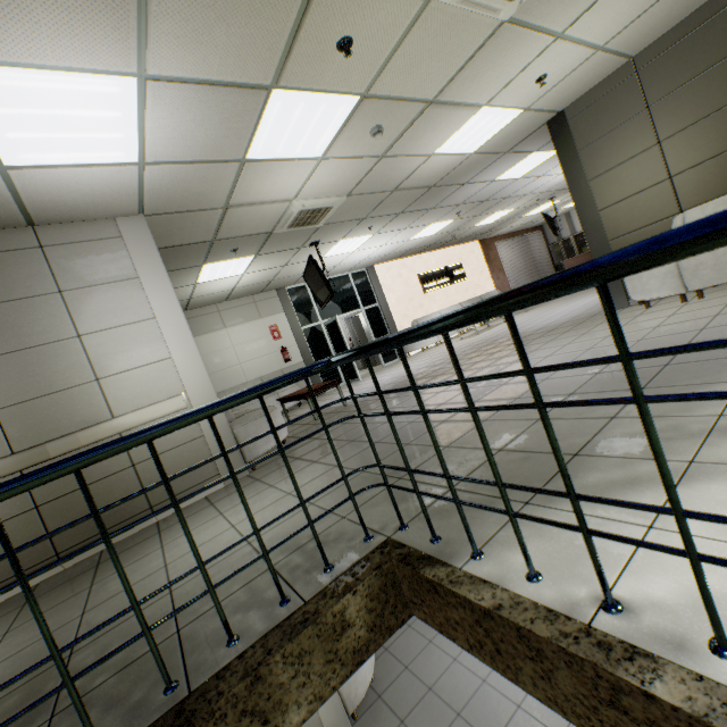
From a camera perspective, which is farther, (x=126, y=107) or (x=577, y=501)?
(x=126, y=107)

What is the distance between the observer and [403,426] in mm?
3895

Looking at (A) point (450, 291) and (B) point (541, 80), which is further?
(A) point (450, 291)

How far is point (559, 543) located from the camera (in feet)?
4.60

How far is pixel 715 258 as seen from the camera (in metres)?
4.30

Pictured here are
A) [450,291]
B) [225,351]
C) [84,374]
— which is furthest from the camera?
[450,291]

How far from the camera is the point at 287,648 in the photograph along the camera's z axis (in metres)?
1.42

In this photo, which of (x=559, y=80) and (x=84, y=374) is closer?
(x=84, y=374)

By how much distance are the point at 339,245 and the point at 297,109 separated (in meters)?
5.00

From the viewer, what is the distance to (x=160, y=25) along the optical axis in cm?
227

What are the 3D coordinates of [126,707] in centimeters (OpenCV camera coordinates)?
(-92, 133, 141)

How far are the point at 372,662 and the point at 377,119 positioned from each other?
7.01 metres

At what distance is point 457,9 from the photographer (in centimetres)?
301

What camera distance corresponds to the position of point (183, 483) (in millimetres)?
4066

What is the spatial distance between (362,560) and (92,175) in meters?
3.95

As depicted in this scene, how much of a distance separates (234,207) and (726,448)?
5.27 metres

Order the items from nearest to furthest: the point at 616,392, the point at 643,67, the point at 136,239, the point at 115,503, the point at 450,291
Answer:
1. the point at 115,503
2. the point at 616,392
3. the point at 136,239
4. the point at 643,67
5. the point at 450,291

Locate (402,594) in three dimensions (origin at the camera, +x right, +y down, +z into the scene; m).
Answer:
(0.19, 1.09, 1.72)

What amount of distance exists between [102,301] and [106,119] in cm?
186

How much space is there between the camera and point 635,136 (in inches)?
203

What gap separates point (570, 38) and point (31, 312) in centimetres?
638

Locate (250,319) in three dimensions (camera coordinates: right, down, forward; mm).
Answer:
(-3061, -1184, 9844)

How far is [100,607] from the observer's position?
2.35 m
